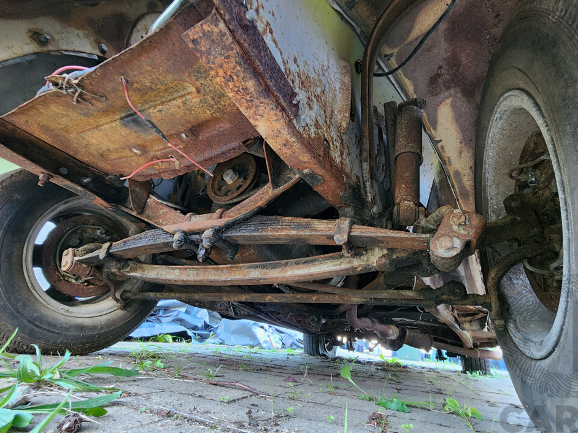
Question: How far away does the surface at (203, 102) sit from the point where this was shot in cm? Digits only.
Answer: 56.3

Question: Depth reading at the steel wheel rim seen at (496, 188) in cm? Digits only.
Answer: 67.8

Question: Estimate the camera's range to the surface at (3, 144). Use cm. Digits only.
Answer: 63.4

